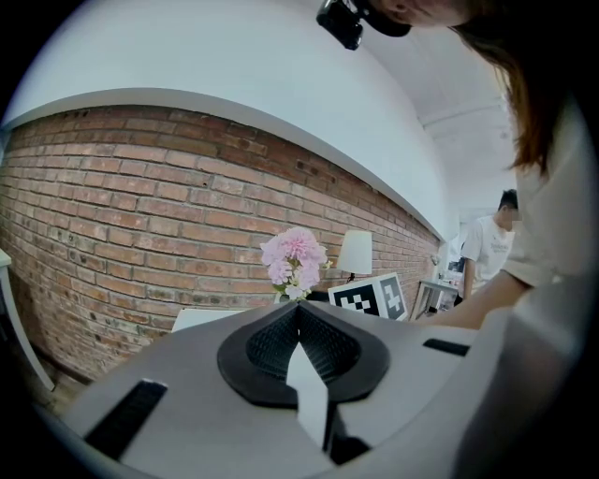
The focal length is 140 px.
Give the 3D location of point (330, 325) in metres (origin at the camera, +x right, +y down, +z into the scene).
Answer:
(0.018, 0.051, 0.074)

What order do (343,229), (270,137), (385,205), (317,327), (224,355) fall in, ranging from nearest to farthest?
(224,355) → (317,327) → (270,137) → (343,229) → (385,205)

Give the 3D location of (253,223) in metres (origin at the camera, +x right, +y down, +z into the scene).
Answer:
(-0.167, -0.052, 0.498)

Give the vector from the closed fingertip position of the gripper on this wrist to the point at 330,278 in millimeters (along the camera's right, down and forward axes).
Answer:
(153, 155, 584)

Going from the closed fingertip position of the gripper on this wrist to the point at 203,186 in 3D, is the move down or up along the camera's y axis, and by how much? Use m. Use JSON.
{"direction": "up", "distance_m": 0.224}

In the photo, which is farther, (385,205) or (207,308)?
(385,205)

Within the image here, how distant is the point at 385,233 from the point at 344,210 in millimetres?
454

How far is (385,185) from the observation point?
0.691 meters

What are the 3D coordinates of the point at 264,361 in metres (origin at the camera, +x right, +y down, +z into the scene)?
(-0.020, 0.073, 0.065)

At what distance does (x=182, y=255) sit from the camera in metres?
0.387

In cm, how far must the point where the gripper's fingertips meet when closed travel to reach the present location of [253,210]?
44.9

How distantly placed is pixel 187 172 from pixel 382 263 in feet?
3.951

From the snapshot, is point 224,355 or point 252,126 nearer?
point 224,355

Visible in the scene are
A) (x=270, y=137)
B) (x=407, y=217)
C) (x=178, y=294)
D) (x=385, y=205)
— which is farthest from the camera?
(x=407, y=217)

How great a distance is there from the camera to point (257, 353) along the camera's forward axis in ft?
0.204

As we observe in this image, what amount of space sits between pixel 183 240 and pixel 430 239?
108.00 inches

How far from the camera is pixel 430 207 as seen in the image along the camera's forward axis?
1157 mm

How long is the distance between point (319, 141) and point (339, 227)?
0.410 metres

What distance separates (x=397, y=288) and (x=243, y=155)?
58.1cm

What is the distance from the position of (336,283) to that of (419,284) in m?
1.760

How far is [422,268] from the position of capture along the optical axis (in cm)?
154.8

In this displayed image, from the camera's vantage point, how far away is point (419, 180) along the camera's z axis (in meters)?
0.966

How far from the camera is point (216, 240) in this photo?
0.440m

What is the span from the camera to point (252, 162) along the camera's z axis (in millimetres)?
477

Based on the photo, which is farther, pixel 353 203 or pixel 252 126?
pixel 353 203

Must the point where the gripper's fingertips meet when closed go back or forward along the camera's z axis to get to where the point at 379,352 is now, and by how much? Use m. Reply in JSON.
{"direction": "back", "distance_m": 0.063}

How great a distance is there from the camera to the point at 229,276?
1.532 ft
